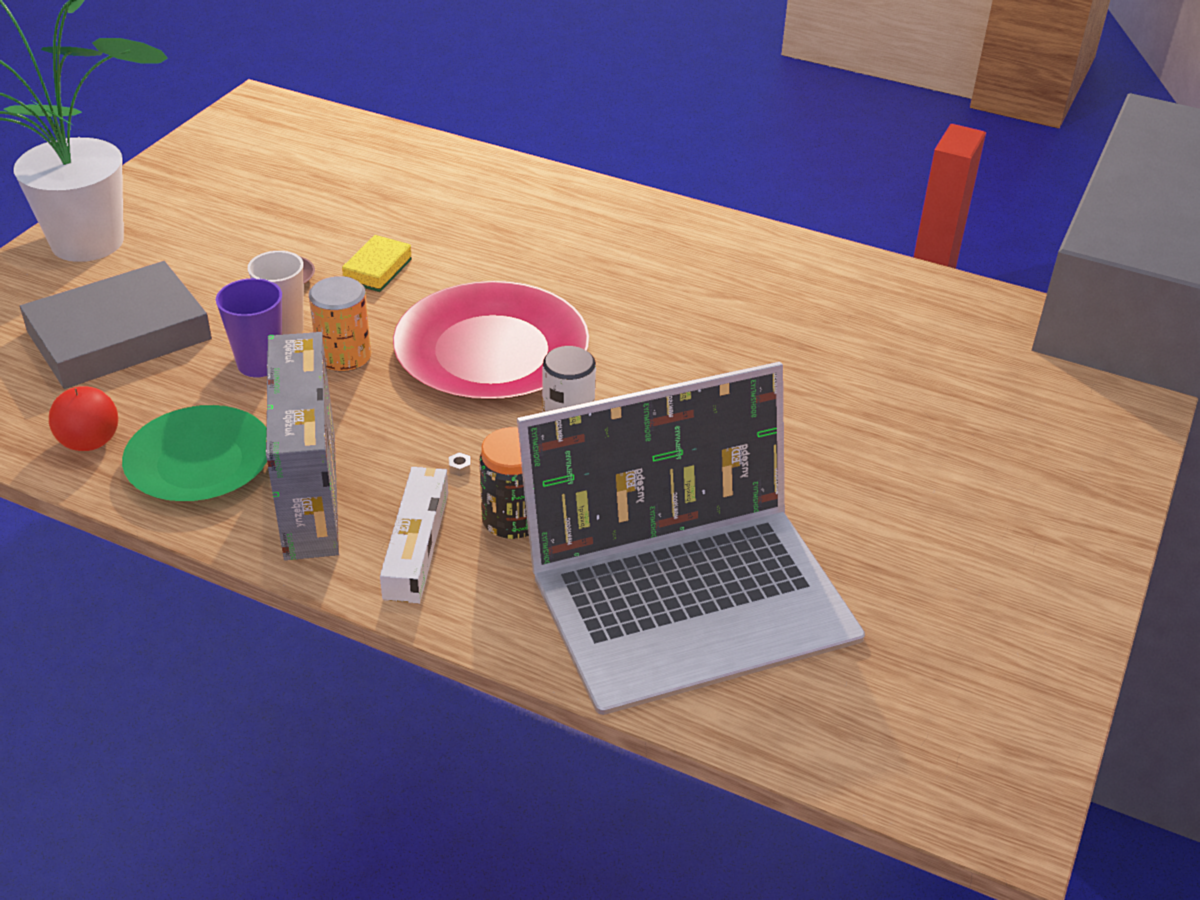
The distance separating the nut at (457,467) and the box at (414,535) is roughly 0.16 meters.
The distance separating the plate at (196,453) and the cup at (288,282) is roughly 0.27 meters.
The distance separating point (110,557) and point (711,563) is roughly 1.65 meters.
